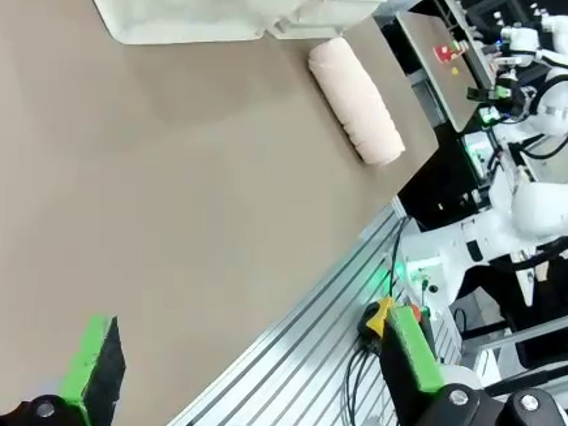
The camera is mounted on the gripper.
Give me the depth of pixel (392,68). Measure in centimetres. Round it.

I'd estimate 110cm.

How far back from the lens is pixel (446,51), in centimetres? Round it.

Roughly 217cm from the viewpoint.

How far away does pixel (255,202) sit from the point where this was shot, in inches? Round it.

Around 20in.

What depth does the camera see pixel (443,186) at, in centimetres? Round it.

Pixel (443,186) sits about 210cm away.

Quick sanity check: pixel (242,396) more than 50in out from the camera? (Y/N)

N

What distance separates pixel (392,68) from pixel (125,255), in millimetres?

Roughly 923mm.

